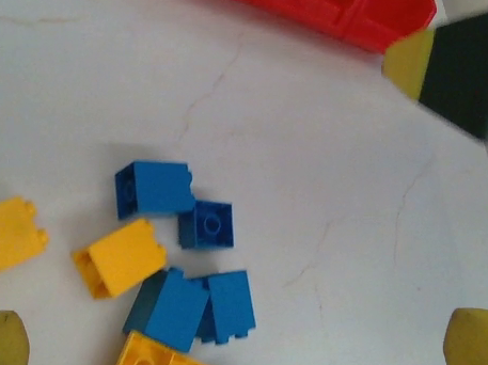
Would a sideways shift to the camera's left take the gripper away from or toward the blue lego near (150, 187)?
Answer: Toward.
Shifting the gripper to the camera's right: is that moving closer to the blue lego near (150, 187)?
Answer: No.
